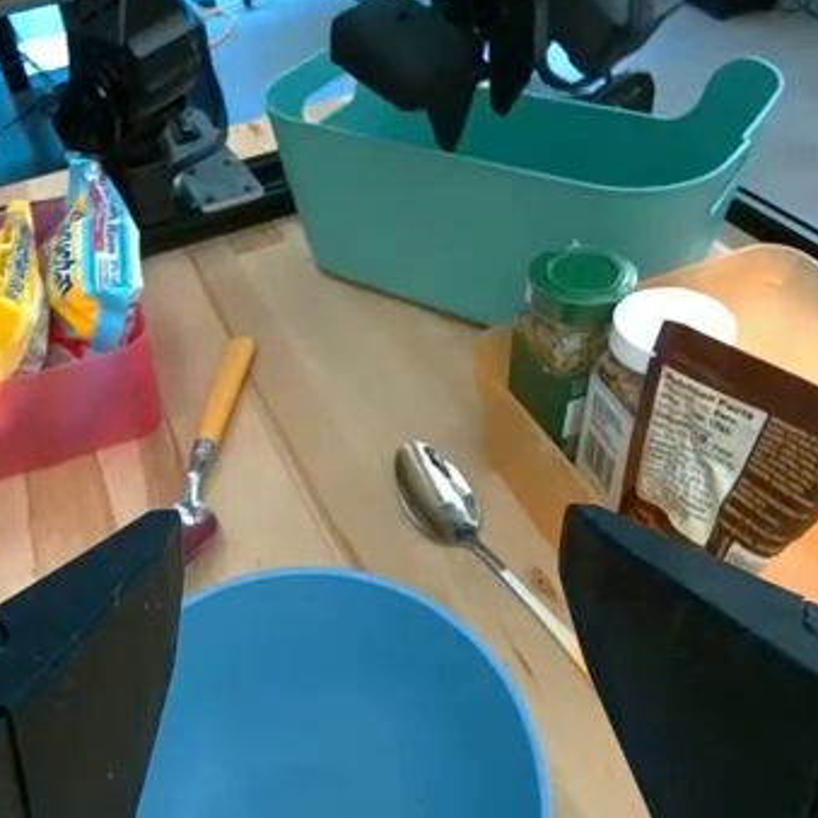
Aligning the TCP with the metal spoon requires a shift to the right.
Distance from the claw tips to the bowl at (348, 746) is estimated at 21.0 cm.
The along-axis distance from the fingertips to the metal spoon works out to 23.8 cm.
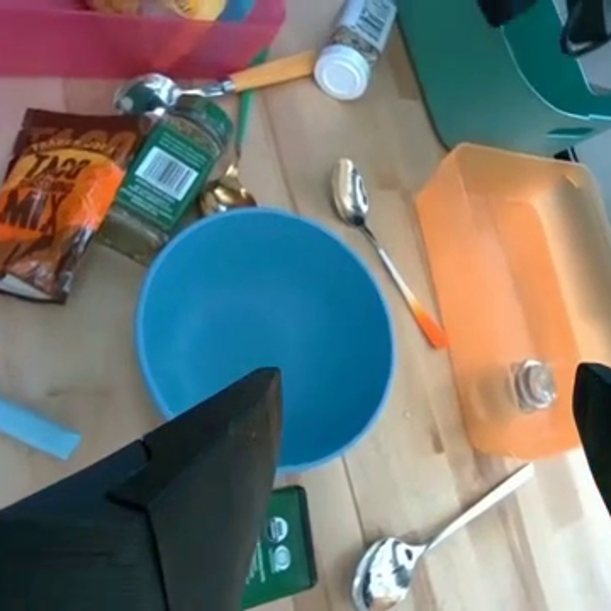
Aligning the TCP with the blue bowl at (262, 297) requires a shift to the left.
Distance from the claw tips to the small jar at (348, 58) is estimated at 39.9 cm.
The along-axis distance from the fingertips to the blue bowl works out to 24.3 cm.
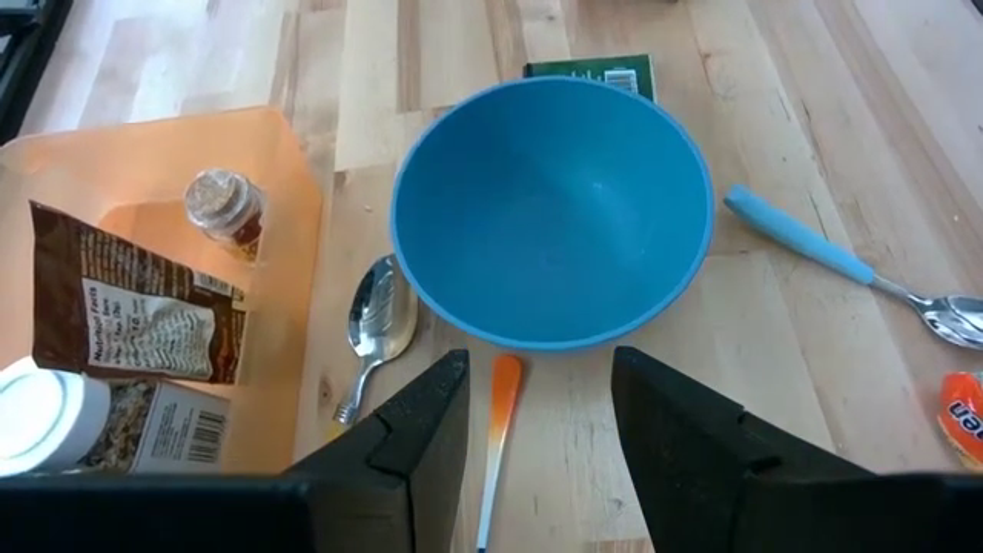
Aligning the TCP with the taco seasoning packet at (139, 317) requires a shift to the left.
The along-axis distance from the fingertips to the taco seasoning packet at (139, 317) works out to 10.0 cm.
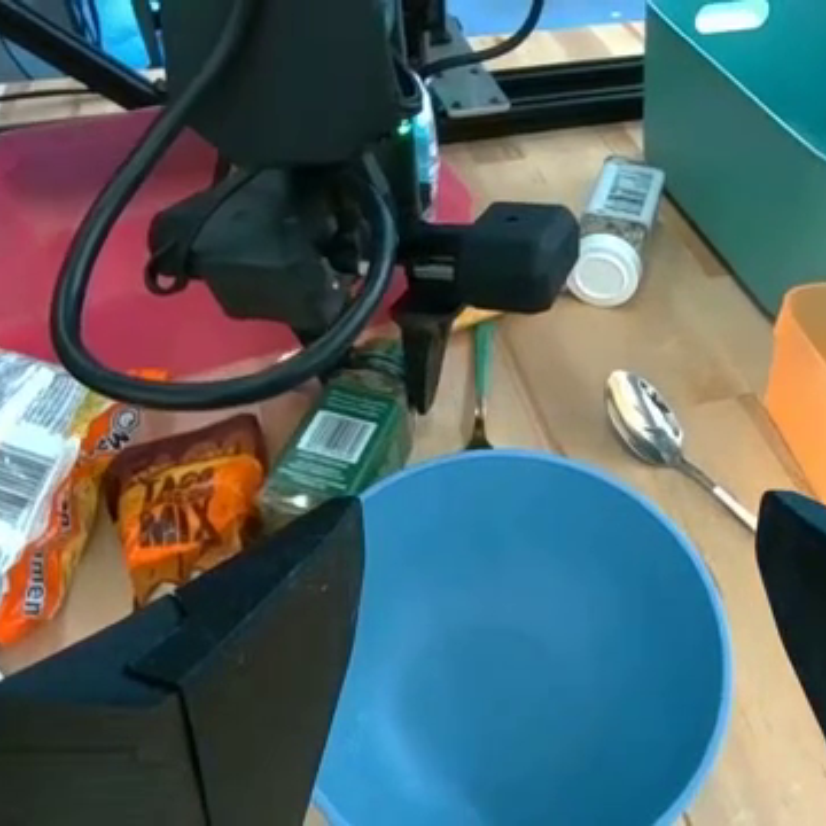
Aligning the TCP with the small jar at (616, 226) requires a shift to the right.
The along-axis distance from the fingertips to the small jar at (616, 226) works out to 36.4 cm.
